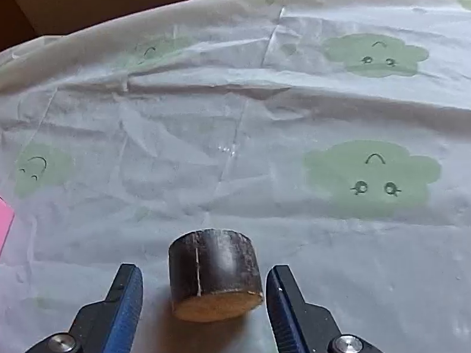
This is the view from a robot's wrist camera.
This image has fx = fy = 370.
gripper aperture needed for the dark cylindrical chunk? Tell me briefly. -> The dark cylindrical chunk: about 3.3 cm.
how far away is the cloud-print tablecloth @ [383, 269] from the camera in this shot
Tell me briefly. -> About 13.4 cm.
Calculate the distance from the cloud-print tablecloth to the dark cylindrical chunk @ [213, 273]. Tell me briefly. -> About 7.2 cm.
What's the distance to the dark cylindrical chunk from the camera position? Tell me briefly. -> Its depth is about 12.5 cm.
